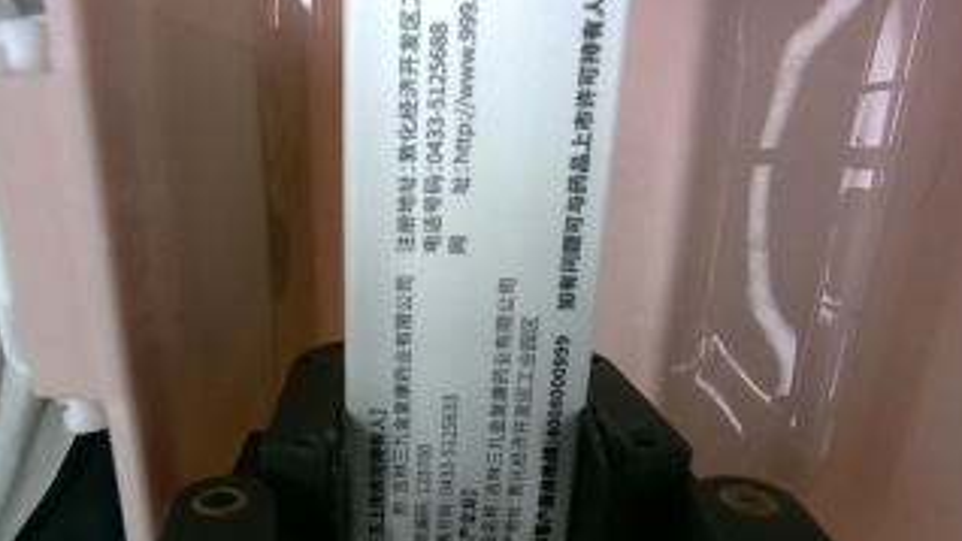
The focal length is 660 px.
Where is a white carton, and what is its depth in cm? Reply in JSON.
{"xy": [473, 264], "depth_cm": 7.8}
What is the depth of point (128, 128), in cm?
6.4
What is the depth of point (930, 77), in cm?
16.2
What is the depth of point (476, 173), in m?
0.07
